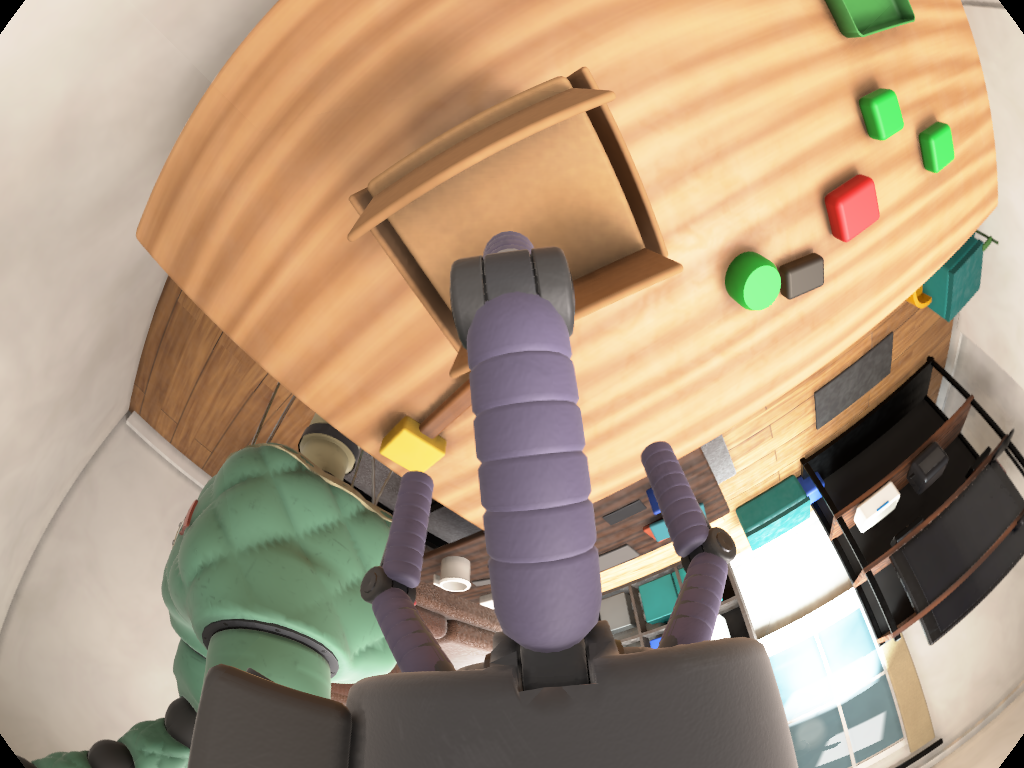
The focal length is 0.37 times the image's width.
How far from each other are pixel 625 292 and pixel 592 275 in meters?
0.043

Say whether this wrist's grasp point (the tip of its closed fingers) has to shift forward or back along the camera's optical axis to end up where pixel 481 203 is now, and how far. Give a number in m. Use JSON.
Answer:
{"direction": "forward", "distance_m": 0.031}

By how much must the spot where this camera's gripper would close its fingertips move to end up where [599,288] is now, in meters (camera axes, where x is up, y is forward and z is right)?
(0.052, 0.024, 0.032)

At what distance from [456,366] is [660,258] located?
0.339 feet

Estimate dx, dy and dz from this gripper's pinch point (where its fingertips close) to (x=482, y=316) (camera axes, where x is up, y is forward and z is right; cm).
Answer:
(1.9, -8.6, -1.0)

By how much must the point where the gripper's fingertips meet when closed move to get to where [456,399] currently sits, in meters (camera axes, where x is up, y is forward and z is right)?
(-0.005, 0.247, -0.063)

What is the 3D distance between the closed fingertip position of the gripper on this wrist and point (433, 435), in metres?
0.295

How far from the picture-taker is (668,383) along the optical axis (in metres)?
0.397

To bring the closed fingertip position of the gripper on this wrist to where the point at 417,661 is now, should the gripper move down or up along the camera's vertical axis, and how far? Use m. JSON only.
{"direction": "down", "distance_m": 0.062}

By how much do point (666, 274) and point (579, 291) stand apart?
43mm

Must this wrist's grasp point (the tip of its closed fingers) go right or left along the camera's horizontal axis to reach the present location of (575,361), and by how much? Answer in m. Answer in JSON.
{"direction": "right", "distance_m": 0.058}

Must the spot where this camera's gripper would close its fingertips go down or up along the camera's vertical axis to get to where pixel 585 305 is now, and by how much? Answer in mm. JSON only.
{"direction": "up", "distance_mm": 42}

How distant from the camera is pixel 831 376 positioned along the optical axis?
1.524 m

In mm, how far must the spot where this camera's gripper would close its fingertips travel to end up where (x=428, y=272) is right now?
98

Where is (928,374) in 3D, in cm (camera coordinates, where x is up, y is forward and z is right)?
(6.9, 149.3, 304.0)

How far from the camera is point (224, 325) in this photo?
0.325 metres

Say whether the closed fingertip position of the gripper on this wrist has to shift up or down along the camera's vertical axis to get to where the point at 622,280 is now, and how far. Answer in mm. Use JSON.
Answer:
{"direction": "up", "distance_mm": 55}

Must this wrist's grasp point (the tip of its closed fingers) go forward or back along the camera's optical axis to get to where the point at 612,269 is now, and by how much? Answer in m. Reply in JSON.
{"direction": "forward", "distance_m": 0.040}

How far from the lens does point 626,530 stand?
131.2 cm

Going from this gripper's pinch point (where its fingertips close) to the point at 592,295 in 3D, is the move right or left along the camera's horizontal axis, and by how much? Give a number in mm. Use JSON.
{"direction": "right", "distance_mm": 28}
